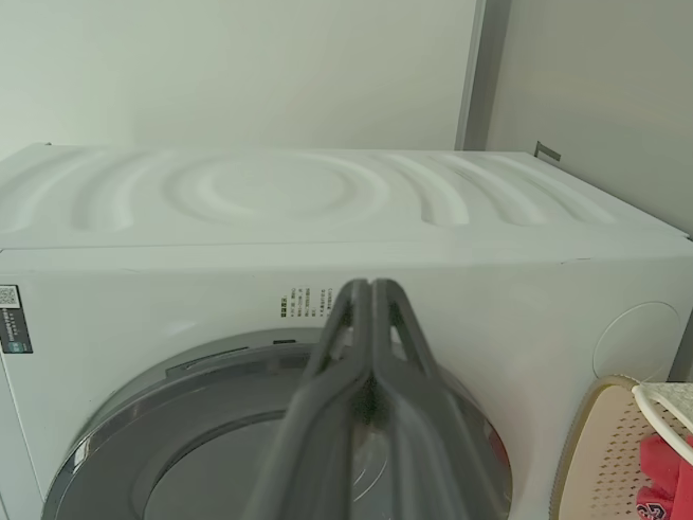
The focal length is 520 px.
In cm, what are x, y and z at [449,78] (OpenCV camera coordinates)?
(15.7, -28.1, 79.8)

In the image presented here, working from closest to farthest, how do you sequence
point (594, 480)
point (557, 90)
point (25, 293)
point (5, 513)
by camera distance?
point (25, 293) → point (5, 513) → point (594, 480) → point (557, 90)

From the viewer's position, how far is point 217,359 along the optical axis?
33.7cm

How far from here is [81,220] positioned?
1.232 feet

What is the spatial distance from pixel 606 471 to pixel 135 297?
1.421 feet

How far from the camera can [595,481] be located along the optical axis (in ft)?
1.567

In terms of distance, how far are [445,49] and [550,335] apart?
52.5cm

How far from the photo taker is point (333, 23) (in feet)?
2.366

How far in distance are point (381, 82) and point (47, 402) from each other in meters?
0.615

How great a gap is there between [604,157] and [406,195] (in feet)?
0.797

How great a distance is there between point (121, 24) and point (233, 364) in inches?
21.24

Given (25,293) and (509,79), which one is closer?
(25,293)

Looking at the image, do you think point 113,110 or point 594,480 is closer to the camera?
point 594,480

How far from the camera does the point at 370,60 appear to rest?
2.482 feet

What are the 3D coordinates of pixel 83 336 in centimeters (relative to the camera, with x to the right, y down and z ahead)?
(-16.8, 4.8, 33.0)

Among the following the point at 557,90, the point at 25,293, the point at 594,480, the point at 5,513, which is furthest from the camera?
the point at 557,90

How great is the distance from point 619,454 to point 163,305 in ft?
1.353

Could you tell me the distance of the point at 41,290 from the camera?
31.2 cm

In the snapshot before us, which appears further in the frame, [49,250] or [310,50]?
[310,50]

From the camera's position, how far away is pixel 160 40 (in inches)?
27.03

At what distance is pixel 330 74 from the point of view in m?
0.749

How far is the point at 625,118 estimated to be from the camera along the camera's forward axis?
20.52 inches

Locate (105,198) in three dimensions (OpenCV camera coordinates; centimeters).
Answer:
(-19.4, -4.9, 41.5)
